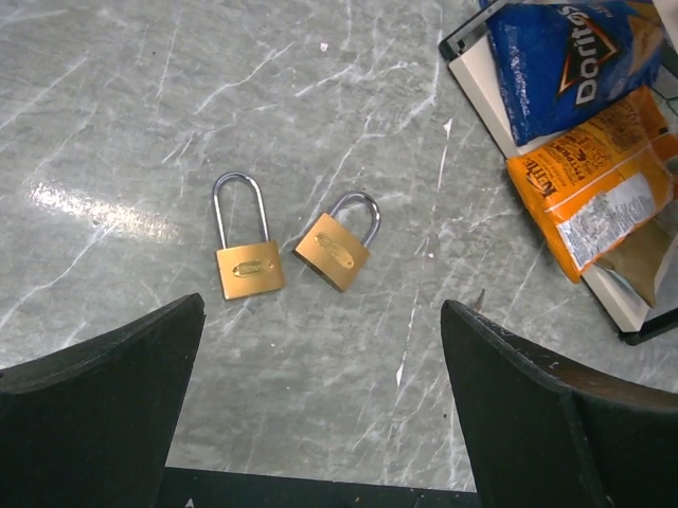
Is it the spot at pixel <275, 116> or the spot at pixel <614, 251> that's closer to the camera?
the spot at pixel <275, 116>
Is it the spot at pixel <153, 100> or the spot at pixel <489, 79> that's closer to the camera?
the spot at pixel <153, 100>
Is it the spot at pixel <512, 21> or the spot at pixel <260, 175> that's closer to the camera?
the spot at pixel <260, 175>
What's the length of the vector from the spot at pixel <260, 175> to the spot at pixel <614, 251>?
0.477 m
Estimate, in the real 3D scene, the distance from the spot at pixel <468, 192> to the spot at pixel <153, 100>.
0.364 m
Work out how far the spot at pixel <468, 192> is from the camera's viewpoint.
0.514 m
